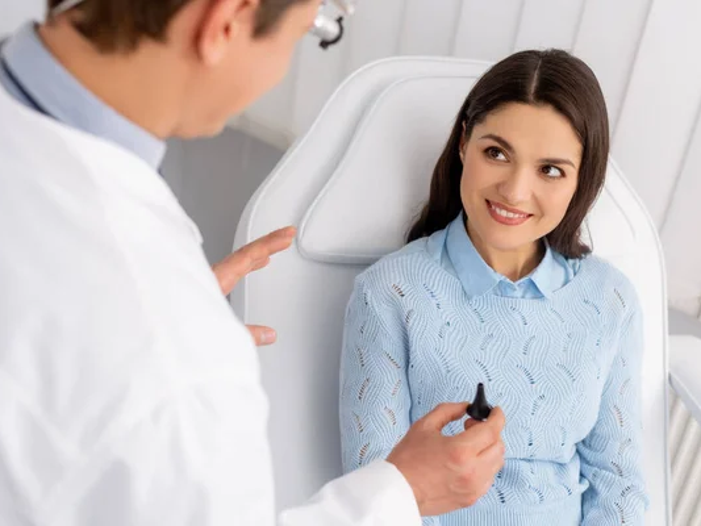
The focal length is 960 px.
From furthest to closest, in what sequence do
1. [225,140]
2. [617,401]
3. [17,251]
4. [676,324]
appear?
[225,140]
[676,324]
[617,401]
[17,251]

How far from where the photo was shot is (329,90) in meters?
1.92

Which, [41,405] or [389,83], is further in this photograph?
[389,83]

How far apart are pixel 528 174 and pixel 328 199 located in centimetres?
30

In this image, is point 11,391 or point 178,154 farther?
point 178,154

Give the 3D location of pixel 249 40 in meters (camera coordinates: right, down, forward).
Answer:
(-0.07, -0.16, 0.70)

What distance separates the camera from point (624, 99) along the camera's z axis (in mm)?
1592

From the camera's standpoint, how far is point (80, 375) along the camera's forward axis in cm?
62

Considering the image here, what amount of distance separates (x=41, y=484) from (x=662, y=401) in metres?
1.11

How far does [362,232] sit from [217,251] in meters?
1.07

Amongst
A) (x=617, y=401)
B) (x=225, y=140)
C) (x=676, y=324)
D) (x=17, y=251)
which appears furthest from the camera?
(x=225, y=140)

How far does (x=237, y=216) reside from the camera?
2324 mm

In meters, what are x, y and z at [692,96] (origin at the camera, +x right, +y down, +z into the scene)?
(0.55, -0.27, 1.53)

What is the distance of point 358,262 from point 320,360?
159 millimetres

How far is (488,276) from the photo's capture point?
1.30m

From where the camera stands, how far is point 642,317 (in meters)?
1.44

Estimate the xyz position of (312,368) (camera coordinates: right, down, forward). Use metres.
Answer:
(-0.05, 0.15, 1.35)

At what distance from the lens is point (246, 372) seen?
69 centimetres

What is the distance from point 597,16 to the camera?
1.57 m

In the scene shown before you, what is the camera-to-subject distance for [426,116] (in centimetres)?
147

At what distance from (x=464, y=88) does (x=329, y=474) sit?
632mm

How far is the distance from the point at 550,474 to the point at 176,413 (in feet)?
2.60

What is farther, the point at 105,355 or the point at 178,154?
the point at 178,154
